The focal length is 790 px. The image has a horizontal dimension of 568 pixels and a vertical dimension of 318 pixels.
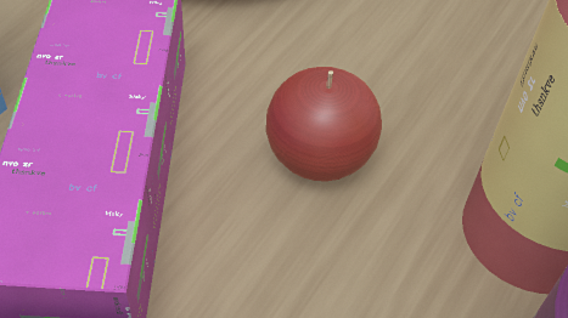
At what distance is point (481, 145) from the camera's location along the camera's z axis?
1.488ft

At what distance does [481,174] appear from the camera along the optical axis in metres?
0.390

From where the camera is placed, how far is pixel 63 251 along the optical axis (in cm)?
32.2

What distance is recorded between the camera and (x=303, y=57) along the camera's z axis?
49.0 cm

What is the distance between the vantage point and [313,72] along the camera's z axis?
40.7cm

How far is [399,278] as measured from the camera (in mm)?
396

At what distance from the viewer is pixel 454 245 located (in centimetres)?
41.0
